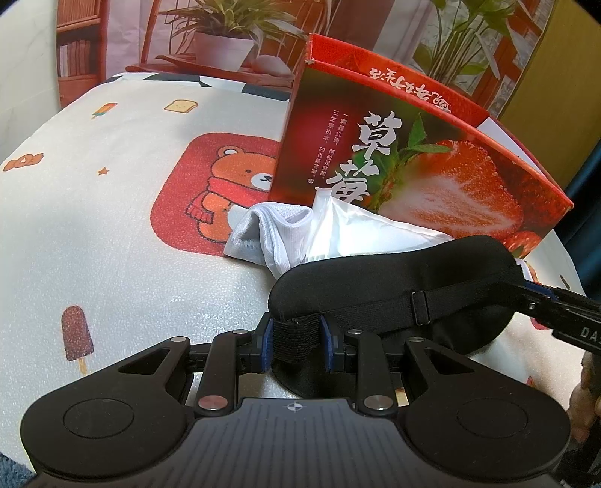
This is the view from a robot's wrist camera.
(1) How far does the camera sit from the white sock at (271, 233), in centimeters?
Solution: 18.5 cm.
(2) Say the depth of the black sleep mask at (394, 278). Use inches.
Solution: 6.5 in.
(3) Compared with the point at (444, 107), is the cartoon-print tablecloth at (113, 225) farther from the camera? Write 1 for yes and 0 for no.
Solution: 0
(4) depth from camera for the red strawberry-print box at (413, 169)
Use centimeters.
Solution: 18.5 cm.
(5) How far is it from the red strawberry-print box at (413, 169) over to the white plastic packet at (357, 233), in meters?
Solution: 0.064 m.
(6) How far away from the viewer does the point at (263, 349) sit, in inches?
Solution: 3.8 in.
